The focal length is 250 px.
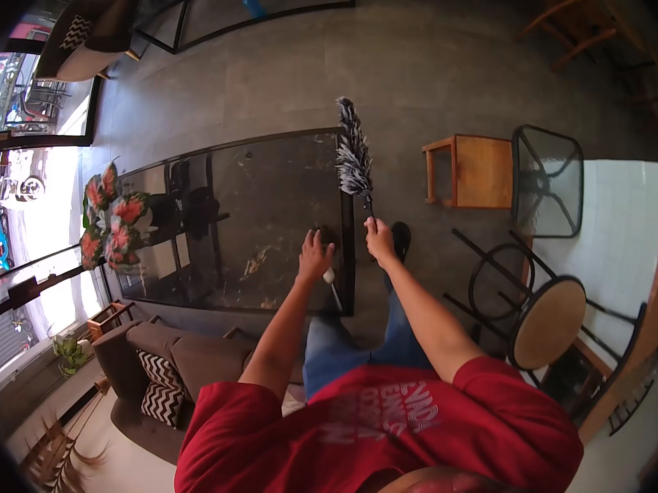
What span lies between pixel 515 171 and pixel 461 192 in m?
0.241

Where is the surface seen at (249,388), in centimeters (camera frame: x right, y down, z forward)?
(-11.7, 20.7, 31.4)

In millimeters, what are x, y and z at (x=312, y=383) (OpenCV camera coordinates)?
(-46, 355, 588)

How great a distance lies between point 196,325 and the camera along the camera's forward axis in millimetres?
1528

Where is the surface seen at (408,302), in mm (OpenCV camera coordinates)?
(164, 116, 500)

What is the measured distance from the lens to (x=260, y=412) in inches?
10.85

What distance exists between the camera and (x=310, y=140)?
74.6 cm

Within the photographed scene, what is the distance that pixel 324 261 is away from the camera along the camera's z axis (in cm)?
68.5

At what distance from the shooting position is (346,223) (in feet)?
2.637

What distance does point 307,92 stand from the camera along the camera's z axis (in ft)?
3.850

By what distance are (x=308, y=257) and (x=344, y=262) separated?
0.195m

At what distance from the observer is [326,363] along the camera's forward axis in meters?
0.633

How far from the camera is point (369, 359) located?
23.71 inches

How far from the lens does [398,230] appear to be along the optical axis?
1.223 m
